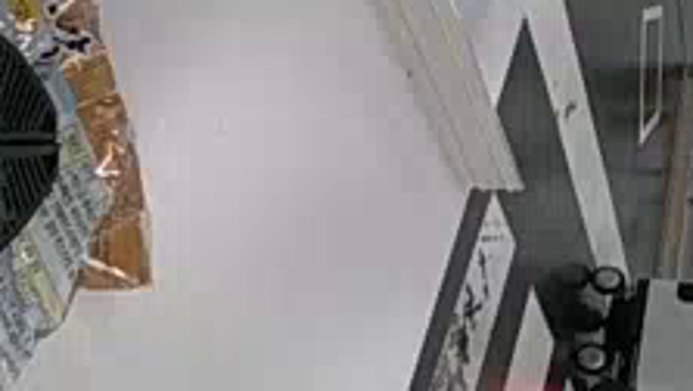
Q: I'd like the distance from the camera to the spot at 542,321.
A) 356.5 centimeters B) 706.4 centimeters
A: A
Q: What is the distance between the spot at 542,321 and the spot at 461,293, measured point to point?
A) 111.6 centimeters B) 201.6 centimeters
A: A
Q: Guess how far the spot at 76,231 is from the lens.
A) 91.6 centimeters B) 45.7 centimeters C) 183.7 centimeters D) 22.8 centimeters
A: D
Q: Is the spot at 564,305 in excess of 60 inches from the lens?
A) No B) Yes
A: B
